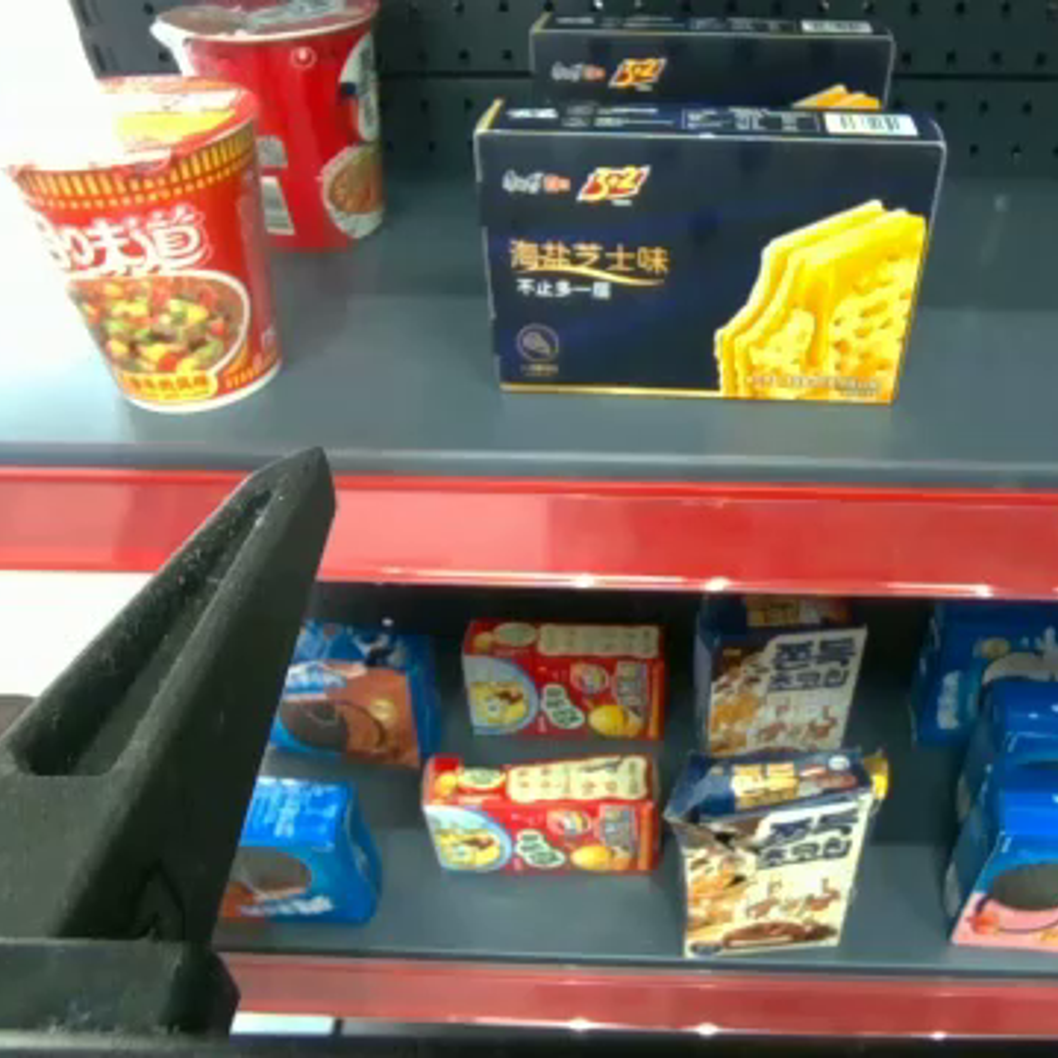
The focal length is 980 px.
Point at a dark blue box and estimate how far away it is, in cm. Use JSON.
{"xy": [606, 57], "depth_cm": 42.8}
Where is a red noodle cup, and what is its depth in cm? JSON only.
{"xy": [142, 192], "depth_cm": 31.3}
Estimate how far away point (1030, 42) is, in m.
0.525
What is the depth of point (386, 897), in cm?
65.7
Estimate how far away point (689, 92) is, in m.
0.433
